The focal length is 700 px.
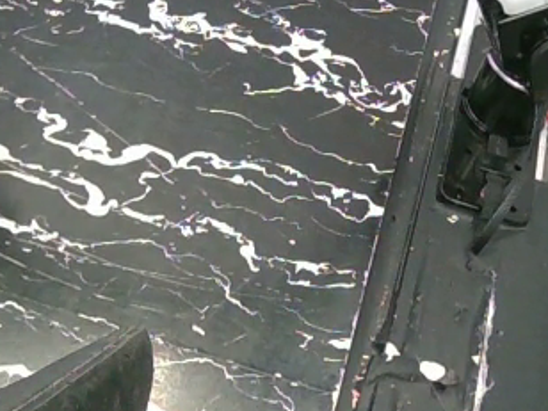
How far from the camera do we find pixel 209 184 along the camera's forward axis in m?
0.48

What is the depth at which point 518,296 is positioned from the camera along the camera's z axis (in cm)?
45.8

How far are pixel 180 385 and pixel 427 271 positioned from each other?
0.590 ft

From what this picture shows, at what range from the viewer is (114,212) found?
1.509ft

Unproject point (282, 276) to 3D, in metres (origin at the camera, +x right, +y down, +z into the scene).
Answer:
(0.006, 0.046, 0.447)

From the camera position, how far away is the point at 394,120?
53.5 cm

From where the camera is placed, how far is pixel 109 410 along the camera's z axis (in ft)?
0.42

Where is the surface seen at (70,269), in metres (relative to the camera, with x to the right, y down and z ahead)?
(-0.121, 0.039, 0.434)

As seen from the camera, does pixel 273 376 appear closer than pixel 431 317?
Yes

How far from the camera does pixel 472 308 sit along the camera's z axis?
1.478ft

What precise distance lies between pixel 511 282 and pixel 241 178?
0.20 meters

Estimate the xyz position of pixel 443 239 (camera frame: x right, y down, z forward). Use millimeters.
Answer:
(120, 24, 481)

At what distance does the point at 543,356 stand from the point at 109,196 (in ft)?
0.99

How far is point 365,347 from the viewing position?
42.7cm

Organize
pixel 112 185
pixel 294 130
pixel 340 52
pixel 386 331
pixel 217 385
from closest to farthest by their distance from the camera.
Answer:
1. pixel 217 385
2. pixel 386 331
3. pixel 112 185
4. pixel 294 130
5. pixel 340 52

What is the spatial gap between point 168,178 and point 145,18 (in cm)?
15.3

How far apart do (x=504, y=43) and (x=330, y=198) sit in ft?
0.50

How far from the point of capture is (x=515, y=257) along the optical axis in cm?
47.6

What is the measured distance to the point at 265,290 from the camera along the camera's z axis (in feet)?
1.44

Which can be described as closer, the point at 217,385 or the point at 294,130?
the point at 217,385

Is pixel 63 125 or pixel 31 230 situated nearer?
pixel 31 230

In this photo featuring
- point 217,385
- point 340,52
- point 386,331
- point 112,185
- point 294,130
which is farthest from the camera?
point 340,52

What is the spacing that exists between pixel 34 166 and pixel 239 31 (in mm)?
193
